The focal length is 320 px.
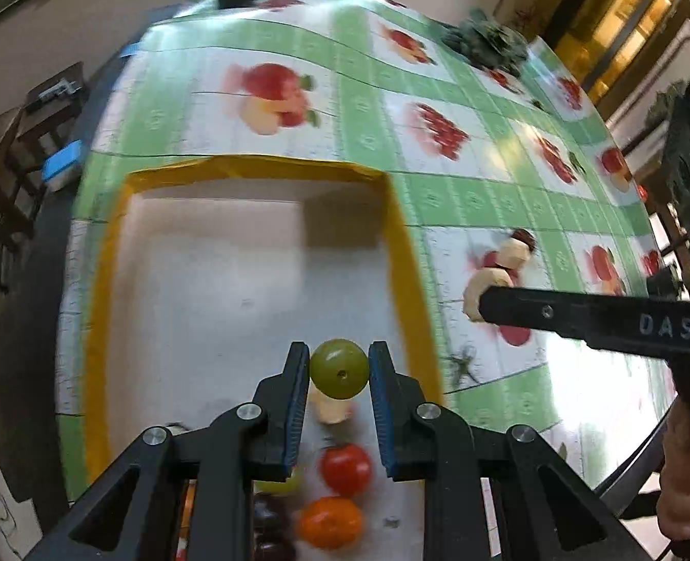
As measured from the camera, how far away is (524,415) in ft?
0.699

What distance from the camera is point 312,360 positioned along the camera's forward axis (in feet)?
0.394

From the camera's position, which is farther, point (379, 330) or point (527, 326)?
point (379, 330)

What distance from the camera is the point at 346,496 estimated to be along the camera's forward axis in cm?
15.2

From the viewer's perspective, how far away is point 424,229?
258mm

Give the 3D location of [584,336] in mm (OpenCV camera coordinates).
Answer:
(85, 20, 87)

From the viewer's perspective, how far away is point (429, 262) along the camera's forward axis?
0.246m

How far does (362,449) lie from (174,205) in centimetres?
20.4

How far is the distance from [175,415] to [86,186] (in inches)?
6.90

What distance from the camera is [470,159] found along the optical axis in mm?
310

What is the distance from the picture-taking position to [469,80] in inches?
15.73

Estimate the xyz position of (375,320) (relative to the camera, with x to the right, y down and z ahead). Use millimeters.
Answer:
(21, 27, 213)

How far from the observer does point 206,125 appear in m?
0.221

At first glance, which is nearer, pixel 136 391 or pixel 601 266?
pixel 136 391

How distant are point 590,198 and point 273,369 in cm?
48.8

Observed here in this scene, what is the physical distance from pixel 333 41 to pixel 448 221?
0.849 ft

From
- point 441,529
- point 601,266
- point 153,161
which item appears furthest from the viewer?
point 601,266

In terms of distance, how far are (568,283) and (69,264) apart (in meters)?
0.449

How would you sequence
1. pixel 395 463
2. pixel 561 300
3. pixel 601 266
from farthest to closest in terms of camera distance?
pixel 601 266 → pixel 561 300 → pixel 395 463

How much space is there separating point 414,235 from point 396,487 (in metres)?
0.192

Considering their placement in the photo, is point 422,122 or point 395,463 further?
point 422,122

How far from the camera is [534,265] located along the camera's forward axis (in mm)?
275

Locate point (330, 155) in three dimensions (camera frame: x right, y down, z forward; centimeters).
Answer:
(-1.2, -11.2, 26.7)
